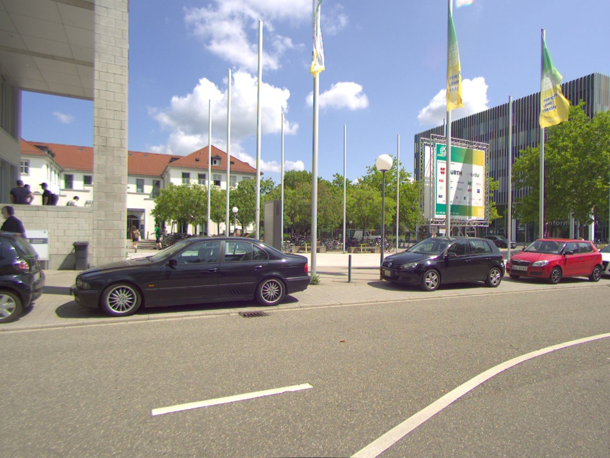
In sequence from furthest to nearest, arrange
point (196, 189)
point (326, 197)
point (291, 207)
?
point (291, 207) > point (326, 197) > point (196, 189)

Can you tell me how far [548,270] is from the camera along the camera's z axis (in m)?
12.5

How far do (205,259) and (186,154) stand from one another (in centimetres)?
6006

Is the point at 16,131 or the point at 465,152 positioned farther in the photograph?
the point at 16,131

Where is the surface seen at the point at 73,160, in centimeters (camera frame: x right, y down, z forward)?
(-4040, -1137, 6671)

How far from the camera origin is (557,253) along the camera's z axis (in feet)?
42.0

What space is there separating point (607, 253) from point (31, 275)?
18742 millimetres

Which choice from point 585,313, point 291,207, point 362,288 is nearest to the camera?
point 585,313

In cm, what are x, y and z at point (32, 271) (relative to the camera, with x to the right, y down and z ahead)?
(-501, 74, 705)

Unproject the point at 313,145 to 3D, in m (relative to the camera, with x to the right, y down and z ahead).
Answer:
(0.28, -2.39, 11.28)

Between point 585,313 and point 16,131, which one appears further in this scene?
point 16,131

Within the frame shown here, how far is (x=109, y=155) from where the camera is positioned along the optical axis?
8602 mm

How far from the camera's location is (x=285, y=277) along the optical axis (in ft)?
26.8

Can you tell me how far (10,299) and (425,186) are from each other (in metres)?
14.3

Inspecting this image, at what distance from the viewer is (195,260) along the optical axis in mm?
7743

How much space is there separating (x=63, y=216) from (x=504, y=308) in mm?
13578

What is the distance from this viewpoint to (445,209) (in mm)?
13434

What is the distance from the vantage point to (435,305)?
8094 millimetres

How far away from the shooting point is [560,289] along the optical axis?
1065 cm

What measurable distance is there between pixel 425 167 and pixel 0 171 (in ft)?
70.9

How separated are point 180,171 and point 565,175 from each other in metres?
51.9

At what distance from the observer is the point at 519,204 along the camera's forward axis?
1227 inches

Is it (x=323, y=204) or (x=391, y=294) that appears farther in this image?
(x=323, y=204)
